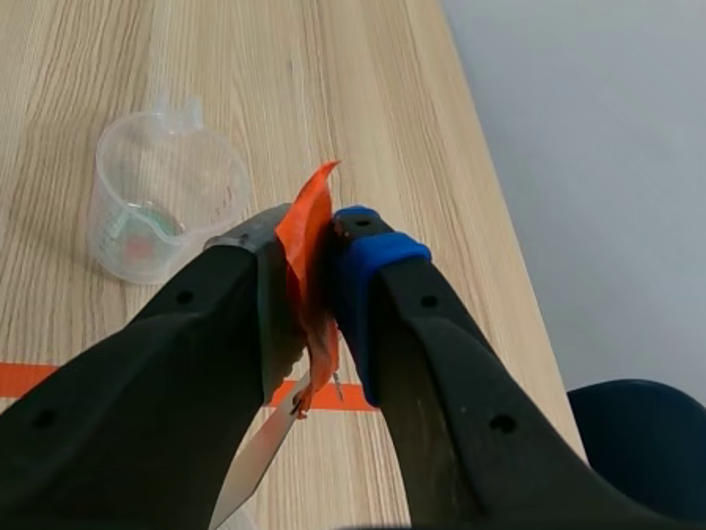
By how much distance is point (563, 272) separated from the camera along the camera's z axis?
3.680ft

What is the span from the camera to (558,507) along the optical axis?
0.185 feet

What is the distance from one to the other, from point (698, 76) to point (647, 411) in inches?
20.12

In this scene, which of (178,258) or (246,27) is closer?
(178,258)

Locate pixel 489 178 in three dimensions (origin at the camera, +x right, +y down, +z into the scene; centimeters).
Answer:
(15.8, -10.0, 70.0)

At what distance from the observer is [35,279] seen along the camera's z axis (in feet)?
1.294

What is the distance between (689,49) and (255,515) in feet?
2.612

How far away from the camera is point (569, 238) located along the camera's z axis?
1.067 meters

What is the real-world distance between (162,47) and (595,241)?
792 mm

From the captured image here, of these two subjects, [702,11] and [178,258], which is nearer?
[178,258]

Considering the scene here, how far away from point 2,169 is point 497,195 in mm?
484

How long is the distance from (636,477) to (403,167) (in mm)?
363

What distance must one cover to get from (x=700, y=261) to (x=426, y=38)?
59.6 centimetres

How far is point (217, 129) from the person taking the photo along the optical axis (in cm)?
53.0

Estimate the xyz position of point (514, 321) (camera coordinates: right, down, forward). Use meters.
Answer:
(0.157, 0.054, 0.597)

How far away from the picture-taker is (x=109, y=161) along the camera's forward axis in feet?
1.428

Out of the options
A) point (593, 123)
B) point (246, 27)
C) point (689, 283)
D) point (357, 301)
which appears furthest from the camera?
point (689, 283)

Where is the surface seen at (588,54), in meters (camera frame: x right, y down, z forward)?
(0.343, -0.307, 0.857)

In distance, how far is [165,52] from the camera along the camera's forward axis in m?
0.545

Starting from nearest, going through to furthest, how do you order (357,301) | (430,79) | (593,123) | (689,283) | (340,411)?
(357,301)
(340,411)
(430,79)
(593,123)
(689,283)

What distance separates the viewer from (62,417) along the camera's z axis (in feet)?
0.214

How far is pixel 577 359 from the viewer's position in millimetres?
1242
